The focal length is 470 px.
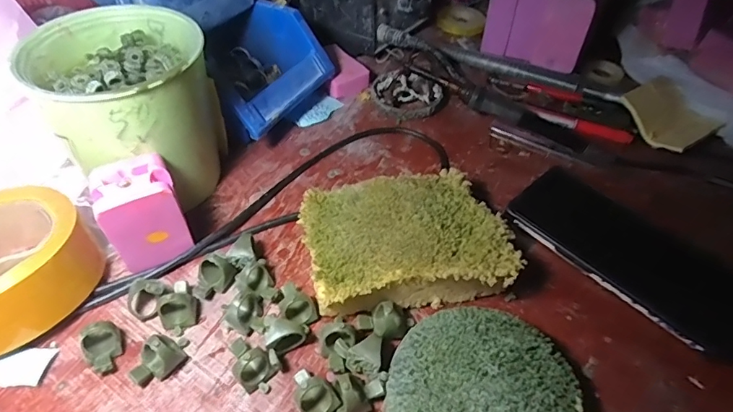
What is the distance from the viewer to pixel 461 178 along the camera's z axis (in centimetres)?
35.4

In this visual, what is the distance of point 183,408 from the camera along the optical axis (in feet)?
0.87

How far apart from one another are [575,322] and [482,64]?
0.30 meters

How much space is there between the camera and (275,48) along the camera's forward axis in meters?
0.46

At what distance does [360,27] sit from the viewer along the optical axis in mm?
491

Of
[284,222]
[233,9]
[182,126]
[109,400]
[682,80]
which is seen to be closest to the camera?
[109,400]

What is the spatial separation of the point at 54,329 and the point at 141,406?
0.276 ft

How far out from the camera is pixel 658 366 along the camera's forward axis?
11.59 inches

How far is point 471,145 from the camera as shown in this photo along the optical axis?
1.391 ft

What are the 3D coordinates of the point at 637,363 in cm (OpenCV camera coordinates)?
(16.8, 9.8, 29.6)

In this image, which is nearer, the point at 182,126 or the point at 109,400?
the point at 109,400

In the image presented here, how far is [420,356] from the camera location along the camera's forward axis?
0.27 m

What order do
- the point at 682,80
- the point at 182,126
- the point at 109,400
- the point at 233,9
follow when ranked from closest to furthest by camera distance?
the point at 109,400, the point at 182,126, the point at 233,9, the point at 682,80

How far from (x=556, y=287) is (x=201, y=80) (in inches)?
11.33

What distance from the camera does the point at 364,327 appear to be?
29.7 cm

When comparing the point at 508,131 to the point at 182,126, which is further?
the point at 508,131

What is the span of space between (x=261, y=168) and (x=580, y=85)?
320 mm

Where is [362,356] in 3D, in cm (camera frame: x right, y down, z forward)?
(-0.2, 8.6, 26.8)

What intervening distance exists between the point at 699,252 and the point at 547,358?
181 mm

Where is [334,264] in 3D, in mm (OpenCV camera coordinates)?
(-20, 36, 292)

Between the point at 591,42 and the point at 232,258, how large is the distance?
446mm

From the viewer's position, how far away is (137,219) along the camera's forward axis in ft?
0.94
